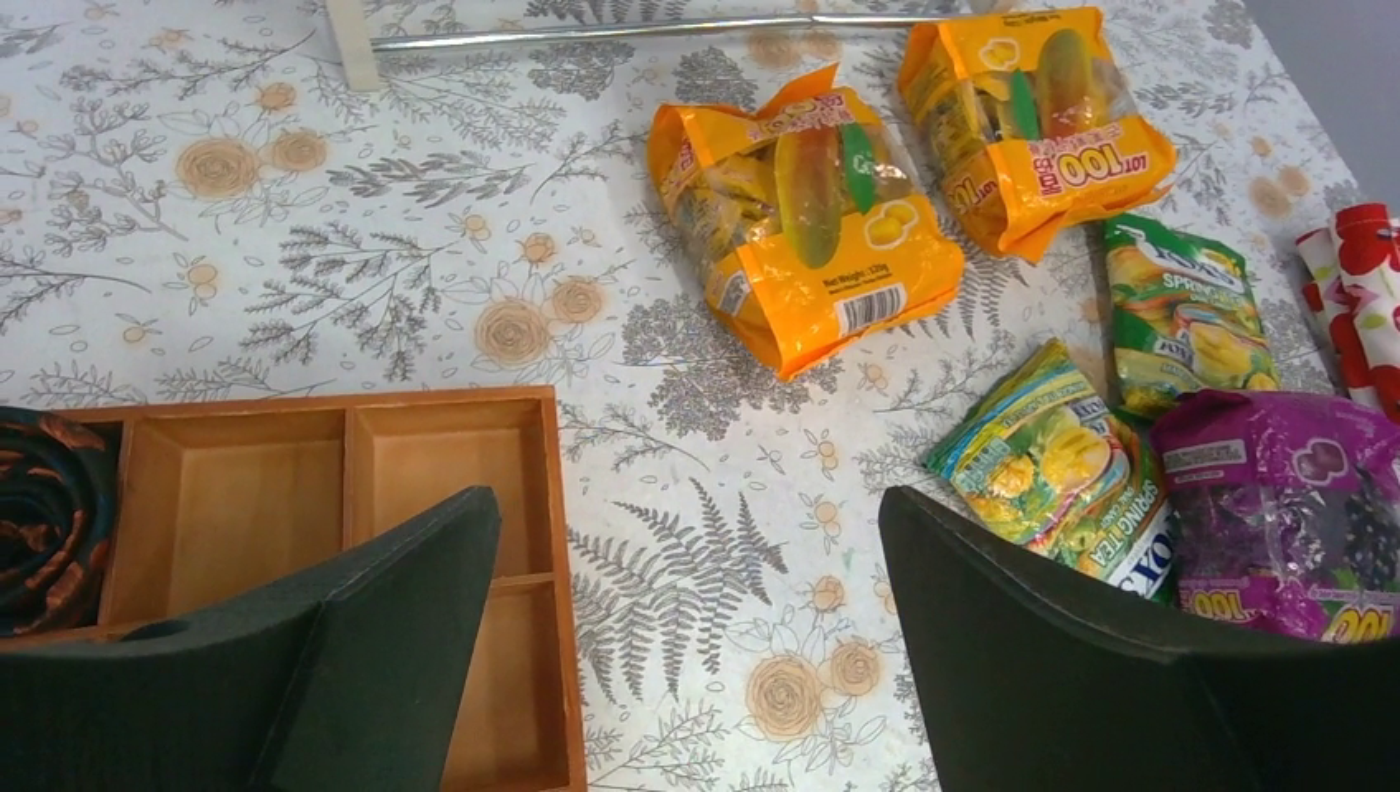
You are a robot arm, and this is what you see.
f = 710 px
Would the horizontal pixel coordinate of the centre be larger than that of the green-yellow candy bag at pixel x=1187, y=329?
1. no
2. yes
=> 1.
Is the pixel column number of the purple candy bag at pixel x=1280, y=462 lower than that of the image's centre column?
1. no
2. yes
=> 1.
